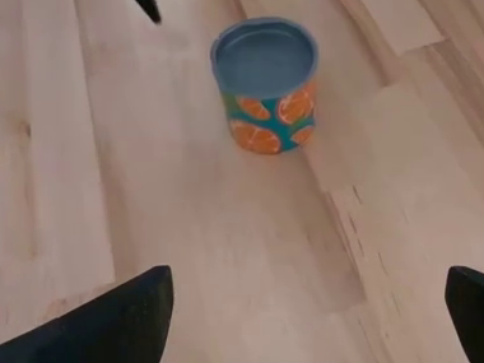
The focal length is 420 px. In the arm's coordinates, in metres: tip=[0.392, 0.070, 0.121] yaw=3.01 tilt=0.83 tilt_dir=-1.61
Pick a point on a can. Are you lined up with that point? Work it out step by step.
Can: at (264, 55)
Going straight down, the gripper lands at: (320, 352)
Error right in the picture ≈ -0.028 m
Error up in the picture ≈ 0.164 m
Picture right, in the arm's axes = (cos(yaw), sin(yaw)) = (cos(3.01), sin(3.01)) = (-0.991, 0.131)
Picture up, in the arm's axes = (-sin(yaw), cos(yaw)) = (-0.131, -0.991)
Move = error right * picture right + error up * picture up = -0.028 * (-0.991, 0.131) + 0.164 * (-0.131, -0.991) = (0.006, -0.166) m
Goal = tip + move = (0.392, 0.070) + (0.006, -0.166) = (0.398, -0.096) m
Distance to move = sqrt(0.006^2 + (-0.166)^2) = 0.166 m
Lined up (within 0.02 m)? 0.166 >= 0.02, so no
